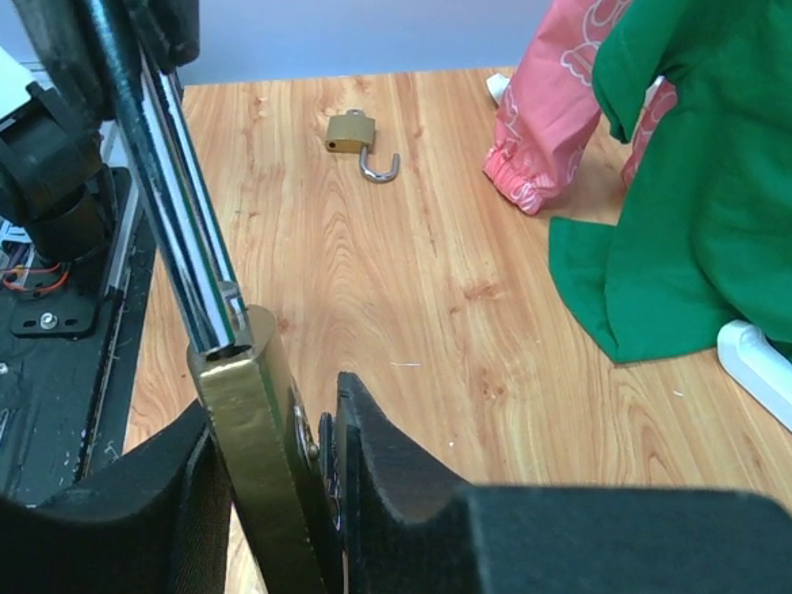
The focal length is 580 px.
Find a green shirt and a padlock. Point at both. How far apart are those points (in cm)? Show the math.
Green shirt: pixel (752, 236), depth ≈ 39.3 cm
Padlock: pixel (349, 127), depth ≈ 59.7 cm
Difference across the image ≈ 29.5 cm
Depth difference = 59.7 − 39.3 = 20.4 cm
Straight-line distance = √(difference across the image² + depth difference²) = √(29.5² + 20.4²) = 35.9 cm
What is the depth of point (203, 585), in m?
0.089
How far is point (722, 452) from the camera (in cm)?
39.8
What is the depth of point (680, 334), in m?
0.440
